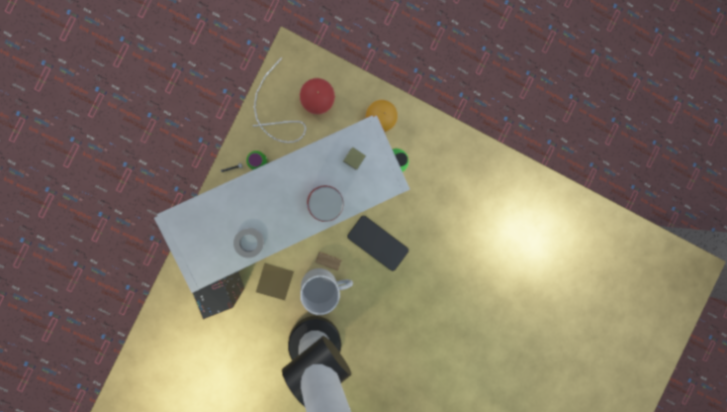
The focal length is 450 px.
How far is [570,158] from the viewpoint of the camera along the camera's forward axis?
6.165 feet

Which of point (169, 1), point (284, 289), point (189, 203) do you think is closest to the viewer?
point (189, 203)

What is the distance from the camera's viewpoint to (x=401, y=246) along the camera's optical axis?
44.34 inches

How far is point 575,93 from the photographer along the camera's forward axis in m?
1.873

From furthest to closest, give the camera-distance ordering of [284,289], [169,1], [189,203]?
[169,1], [284,289], [189,203]

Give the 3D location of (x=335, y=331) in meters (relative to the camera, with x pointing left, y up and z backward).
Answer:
(0.068, -0.302, -1.084)

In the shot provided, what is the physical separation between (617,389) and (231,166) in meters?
1.161

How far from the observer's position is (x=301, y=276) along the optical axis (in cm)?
110.4

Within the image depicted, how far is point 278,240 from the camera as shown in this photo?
0.829m

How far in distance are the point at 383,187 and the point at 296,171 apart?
16.6cm

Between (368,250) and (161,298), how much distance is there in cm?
51.1

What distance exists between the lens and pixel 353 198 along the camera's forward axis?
2.775 feet

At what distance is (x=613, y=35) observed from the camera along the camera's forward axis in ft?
6.192

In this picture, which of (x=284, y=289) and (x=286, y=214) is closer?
(x=286, y=214)

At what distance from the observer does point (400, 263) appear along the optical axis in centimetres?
112.9

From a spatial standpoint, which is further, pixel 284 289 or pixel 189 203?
pixel 284 289

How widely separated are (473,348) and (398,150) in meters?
0.556

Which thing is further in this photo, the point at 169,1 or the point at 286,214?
the point at 169,1

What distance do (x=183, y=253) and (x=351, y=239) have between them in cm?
42.4

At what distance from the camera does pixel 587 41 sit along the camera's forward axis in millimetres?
1873

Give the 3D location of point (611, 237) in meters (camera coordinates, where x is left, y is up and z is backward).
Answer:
(-0.651, -0.082, -1.210)

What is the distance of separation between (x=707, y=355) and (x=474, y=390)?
1.453 metres

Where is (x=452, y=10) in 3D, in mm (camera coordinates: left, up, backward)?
(-349, 769, -1794)
